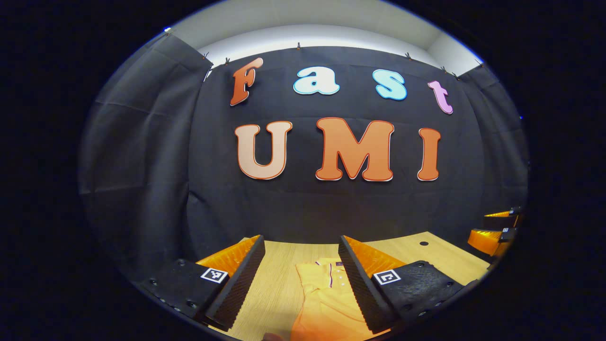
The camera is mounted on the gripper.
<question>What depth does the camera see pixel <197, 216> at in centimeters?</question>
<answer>75.2 cm</answer>
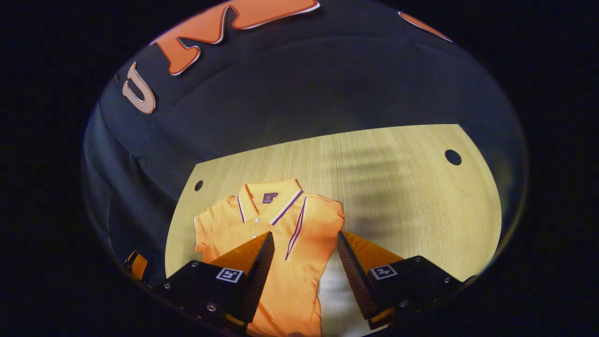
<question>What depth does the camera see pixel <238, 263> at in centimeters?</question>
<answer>7.8 cm</answer>
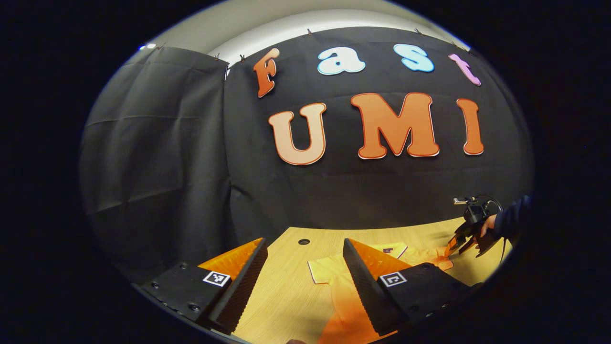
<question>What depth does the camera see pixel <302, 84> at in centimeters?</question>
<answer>70.8 cm</answer>
